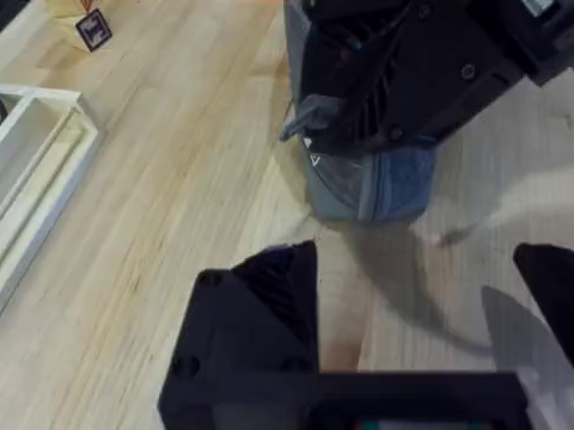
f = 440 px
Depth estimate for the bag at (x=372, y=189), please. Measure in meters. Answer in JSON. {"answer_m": 0.245}
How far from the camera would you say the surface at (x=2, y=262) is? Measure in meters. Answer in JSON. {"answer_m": 0.295}
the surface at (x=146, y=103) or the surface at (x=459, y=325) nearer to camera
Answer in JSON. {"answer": "surface at (x=459, y=325)"}
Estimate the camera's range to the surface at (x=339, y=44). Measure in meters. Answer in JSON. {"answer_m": 0.196}
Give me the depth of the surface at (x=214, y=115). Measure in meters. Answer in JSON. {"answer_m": 0.357}
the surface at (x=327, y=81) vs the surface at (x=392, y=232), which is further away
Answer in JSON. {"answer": "surface at (x=392, y=232)"}
